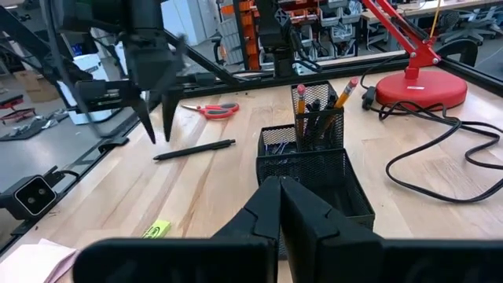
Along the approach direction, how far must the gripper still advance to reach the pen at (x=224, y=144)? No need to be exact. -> 0.32 m
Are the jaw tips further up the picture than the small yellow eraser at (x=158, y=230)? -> yes
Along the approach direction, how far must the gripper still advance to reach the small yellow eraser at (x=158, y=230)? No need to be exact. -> 0.14 m
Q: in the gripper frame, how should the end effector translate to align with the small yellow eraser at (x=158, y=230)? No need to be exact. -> left 0.12 m and down 0.14 m
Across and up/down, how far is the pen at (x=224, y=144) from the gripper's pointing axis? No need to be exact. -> left 0.06 m and down 0.10 m
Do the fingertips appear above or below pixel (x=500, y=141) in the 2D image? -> below
